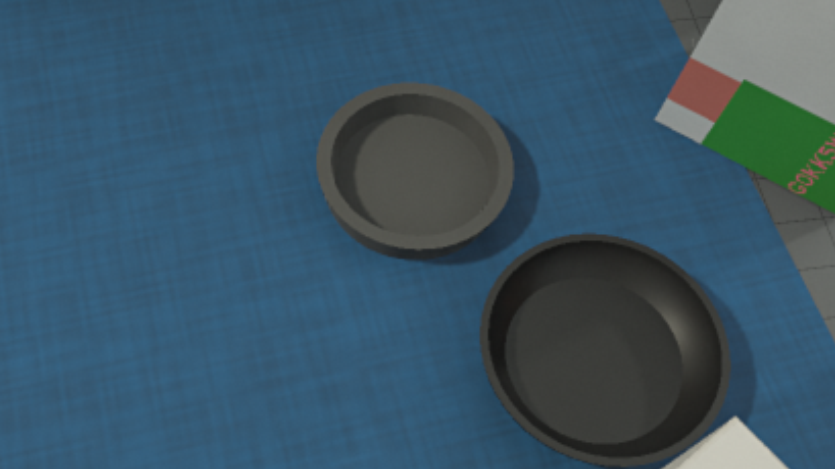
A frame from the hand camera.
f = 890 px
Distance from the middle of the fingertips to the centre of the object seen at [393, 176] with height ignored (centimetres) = 12
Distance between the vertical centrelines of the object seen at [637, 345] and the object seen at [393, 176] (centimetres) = 7
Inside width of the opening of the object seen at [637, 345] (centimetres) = 5
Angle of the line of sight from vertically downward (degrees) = 30
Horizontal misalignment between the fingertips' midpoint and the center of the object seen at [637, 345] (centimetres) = 9
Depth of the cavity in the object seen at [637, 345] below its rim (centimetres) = 1
